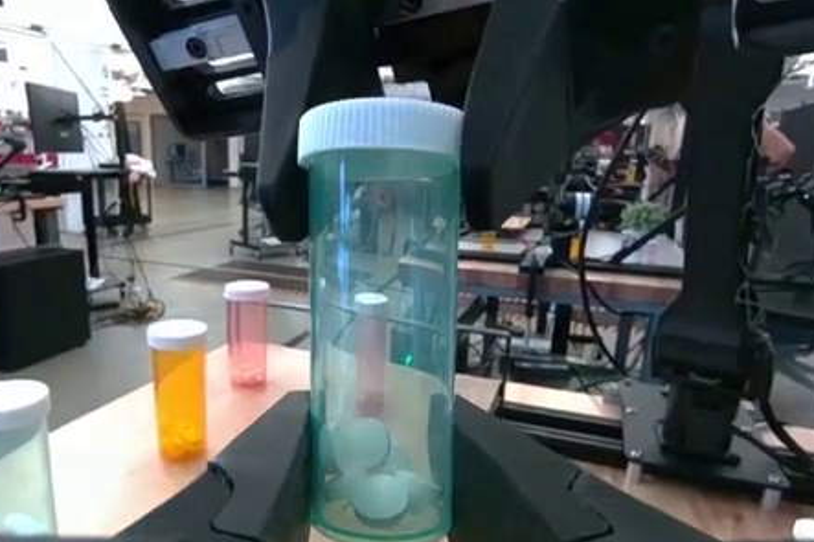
Prompt: If the green medicine bottle @ x=381, y=142 should be pushed toward the yellow bottle @ x=175, y=335, do the fingers go on its left or right side in the camera image?
Response: right

Prompt: Would moving the green medicine bottle @ x=381, y=142 a bit to the left, as the camera sees it, bring it sideways closer to the yellow bottle @ x=175, y=335?
Response: yes

